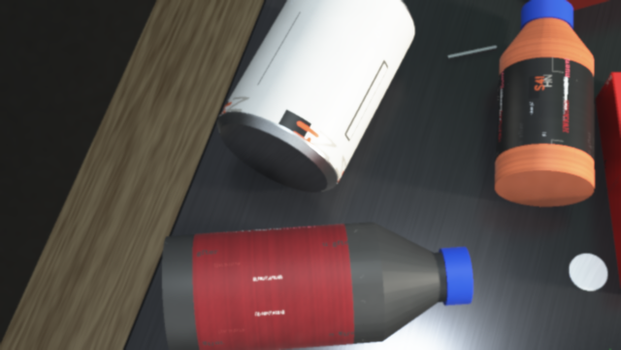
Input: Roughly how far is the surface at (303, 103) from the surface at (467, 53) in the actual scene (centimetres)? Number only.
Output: 14.0
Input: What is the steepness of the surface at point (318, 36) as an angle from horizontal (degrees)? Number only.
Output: 4
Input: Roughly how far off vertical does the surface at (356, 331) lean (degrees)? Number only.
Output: 24
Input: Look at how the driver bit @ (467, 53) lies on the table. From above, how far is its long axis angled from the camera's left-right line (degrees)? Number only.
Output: 13
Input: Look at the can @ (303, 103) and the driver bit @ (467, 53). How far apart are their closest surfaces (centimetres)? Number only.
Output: 3.3
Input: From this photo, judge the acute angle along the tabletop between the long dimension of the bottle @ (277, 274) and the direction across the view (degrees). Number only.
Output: 4
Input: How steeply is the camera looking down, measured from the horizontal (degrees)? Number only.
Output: 68
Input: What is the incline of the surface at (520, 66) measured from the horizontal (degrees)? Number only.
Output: 44
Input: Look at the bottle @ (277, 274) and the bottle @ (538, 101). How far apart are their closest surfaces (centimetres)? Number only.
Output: 4.4
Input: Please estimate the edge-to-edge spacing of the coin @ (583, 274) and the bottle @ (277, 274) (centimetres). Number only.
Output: 6.5
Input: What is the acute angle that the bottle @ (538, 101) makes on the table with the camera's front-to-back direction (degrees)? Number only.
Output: 6
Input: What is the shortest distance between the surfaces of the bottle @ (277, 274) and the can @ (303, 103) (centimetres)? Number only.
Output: 2.3
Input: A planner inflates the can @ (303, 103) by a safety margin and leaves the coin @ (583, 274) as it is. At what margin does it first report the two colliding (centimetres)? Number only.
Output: 13.7
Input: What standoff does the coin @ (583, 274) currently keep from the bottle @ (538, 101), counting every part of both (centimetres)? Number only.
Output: 2.9
